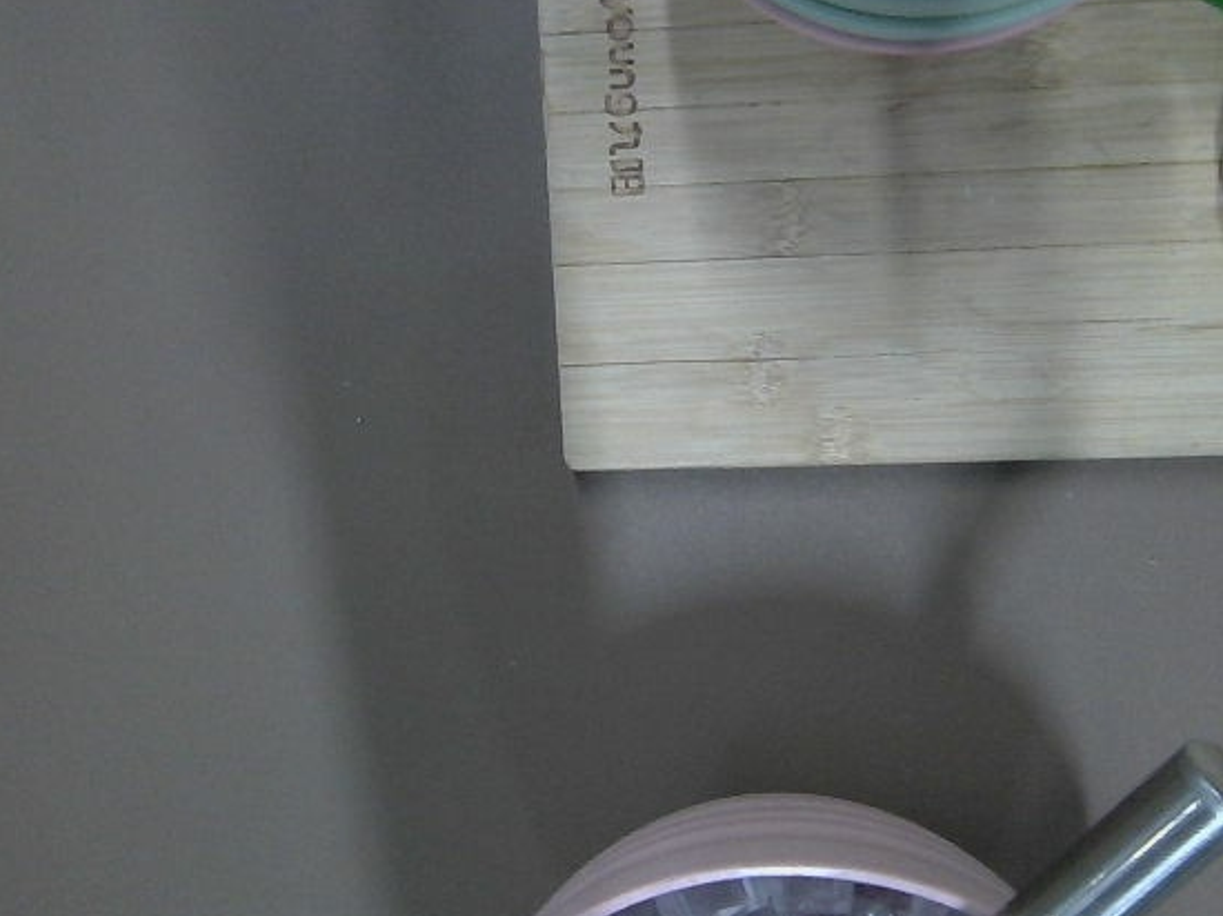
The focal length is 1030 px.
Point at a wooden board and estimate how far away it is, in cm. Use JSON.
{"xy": [979, 254], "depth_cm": 30.3}
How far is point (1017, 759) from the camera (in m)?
0.339
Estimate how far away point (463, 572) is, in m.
0.344
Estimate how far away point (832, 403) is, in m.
0.313
